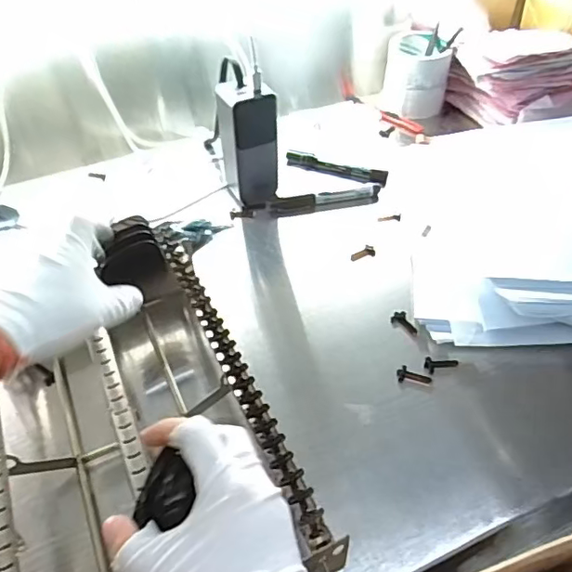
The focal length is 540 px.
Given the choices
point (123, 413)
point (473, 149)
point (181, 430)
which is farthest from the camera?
point (473, 149)

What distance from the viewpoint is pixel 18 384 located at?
53.9 cm

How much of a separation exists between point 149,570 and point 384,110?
701 mm

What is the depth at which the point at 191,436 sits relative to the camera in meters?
0.304

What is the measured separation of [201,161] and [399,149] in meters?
0.268

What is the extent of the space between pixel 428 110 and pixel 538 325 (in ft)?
1.396

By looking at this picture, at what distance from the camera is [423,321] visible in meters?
0.509

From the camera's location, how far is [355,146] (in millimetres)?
741

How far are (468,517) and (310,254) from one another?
1.262ft

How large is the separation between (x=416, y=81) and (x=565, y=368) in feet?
1.503

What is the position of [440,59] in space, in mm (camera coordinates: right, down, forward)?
(215, -314, 755)

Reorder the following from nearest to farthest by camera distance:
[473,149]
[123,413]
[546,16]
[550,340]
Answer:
[123,413]
[550,340]
[473,149]
[546,16]

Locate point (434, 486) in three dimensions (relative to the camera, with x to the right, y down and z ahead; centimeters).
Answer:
(11.4, 15.5, 42.0)

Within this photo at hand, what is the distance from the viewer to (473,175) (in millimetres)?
657

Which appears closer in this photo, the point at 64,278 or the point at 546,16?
the point at 64,278

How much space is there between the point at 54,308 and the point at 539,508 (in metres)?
0.361

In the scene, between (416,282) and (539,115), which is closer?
(416,282)

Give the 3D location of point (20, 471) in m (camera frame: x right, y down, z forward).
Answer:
(-0.189, 0.132, 0.386)

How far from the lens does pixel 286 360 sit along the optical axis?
0.744 m

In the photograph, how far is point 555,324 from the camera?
0.482 metres

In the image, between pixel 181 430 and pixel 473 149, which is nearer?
pixel 181 430

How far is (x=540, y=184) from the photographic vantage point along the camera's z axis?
0.624 metres

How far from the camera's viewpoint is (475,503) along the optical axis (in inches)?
15.88
